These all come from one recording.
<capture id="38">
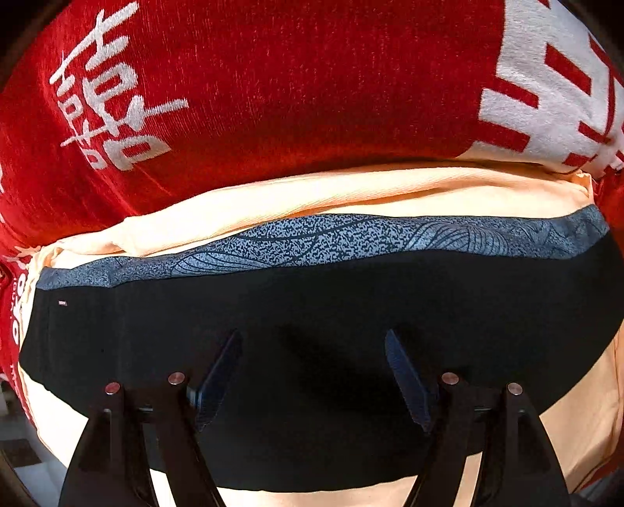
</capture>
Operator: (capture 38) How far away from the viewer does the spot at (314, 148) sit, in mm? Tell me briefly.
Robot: Approximately 150 mm.
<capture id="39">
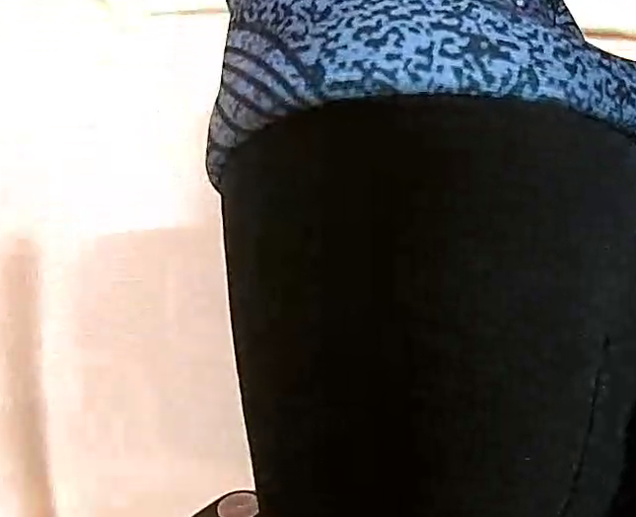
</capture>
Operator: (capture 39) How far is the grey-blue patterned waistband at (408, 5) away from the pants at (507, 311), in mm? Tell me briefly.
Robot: 48 mm
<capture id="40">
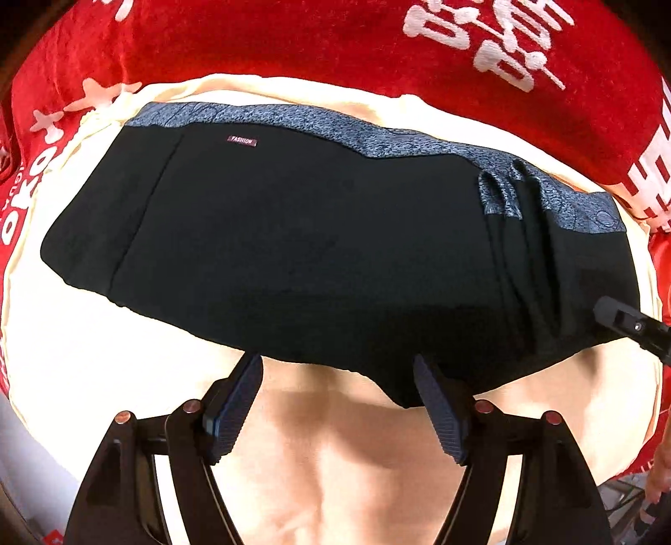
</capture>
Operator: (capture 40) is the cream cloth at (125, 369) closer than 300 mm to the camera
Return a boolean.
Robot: True
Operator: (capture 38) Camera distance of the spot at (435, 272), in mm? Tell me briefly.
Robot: 146 mm from the camera.
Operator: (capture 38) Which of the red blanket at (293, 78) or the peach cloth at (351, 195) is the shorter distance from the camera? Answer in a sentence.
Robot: It's the red blanket.
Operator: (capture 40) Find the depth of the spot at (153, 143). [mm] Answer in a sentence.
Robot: It's 166 mm away.
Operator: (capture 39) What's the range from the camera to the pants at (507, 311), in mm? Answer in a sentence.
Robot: That's 80 mm.
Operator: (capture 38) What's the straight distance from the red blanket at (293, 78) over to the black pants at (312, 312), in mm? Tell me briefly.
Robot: About 139 mm, straight-line.
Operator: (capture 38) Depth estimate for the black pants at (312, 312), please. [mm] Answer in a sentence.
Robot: I'd estimate 151 mm.
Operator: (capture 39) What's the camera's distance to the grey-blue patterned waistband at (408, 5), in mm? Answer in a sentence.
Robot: I'd say 87 mm.
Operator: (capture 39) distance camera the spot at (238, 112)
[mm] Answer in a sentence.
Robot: That's 96 mm.
